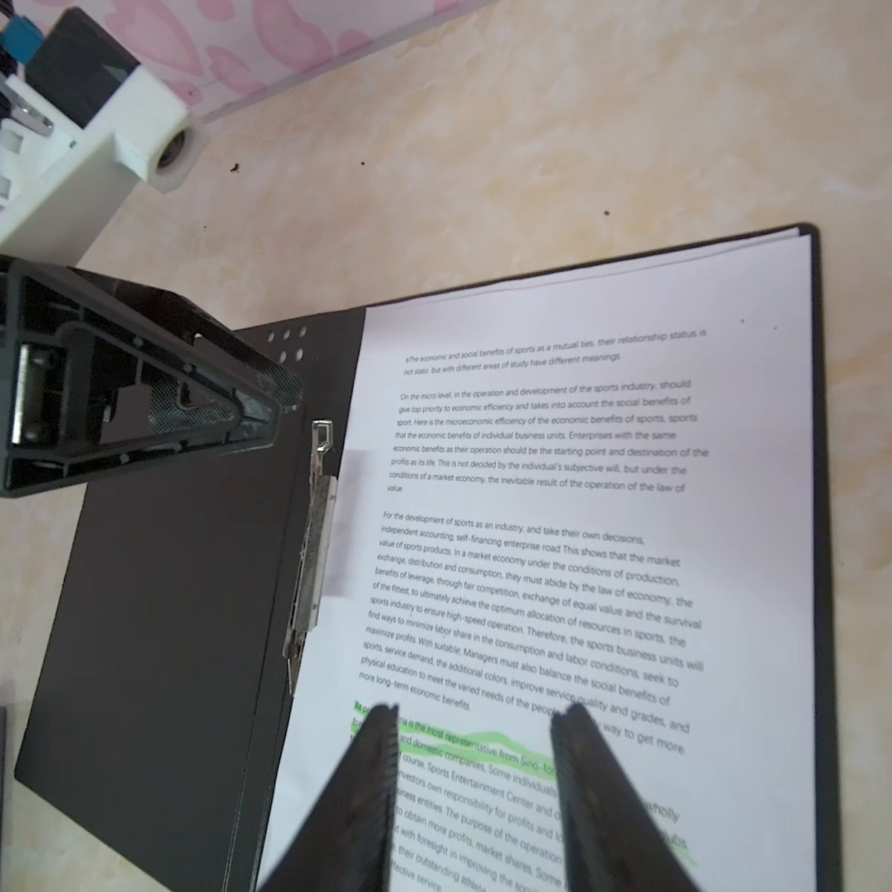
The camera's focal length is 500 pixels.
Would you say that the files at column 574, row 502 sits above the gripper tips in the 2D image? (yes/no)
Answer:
Yes
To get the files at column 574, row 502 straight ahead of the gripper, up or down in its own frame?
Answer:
Down
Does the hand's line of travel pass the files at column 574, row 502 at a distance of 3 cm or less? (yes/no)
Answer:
No
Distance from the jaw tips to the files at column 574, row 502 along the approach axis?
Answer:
Around 11.5 cm
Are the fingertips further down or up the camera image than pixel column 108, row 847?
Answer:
Up
